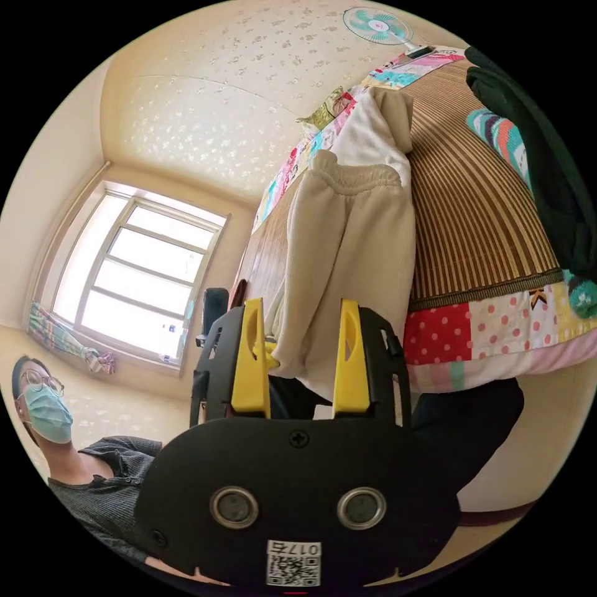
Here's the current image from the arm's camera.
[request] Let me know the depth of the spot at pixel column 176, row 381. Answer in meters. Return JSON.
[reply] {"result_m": 1.34}
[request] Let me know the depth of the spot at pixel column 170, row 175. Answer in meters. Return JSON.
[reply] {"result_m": 1.36}
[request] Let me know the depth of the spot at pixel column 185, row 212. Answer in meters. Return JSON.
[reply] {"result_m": 1.62}
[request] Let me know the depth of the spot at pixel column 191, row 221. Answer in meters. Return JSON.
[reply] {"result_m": 1.68}
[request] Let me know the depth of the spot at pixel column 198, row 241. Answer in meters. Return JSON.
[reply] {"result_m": 1.74}
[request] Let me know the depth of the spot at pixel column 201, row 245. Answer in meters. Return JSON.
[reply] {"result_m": 1.76}
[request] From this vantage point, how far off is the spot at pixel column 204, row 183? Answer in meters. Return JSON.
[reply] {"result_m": 1.55}
